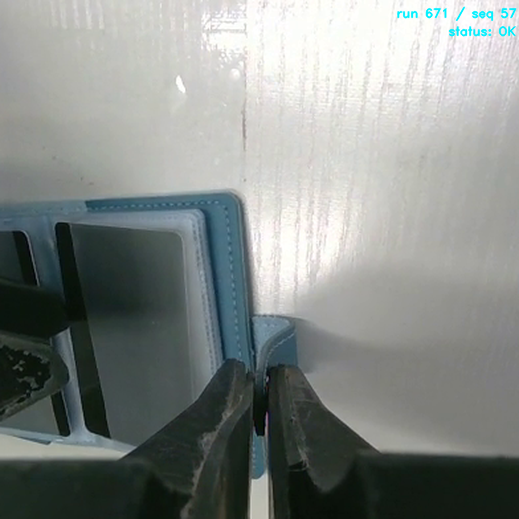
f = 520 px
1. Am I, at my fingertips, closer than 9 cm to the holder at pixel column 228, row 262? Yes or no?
Yes.
